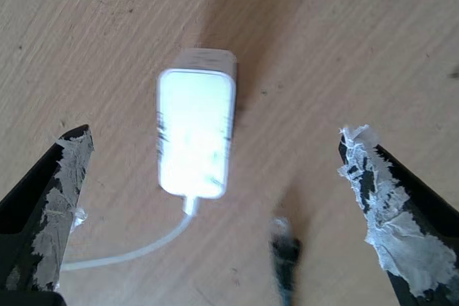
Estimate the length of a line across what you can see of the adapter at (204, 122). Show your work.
Actual size ~ 3.0 cm
Endpoints: (158, 121), (232, 124)
Apparent size = sqrt((232 - 158)**2 + (124 - 121)**2) = 74 px
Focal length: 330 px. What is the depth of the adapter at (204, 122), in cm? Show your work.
Distance = focal length * actual size / apparent size = 330 * 3.0 / 74 = 13.4 cm
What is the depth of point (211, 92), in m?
0.122
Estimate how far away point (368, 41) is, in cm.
17.0
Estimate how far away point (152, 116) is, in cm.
19.2
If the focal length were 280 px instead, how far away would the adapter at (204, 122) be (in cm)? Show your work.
Distance = focal length * actual size / apparent size = 280 * 3.0 / 74 = 11.4 cm
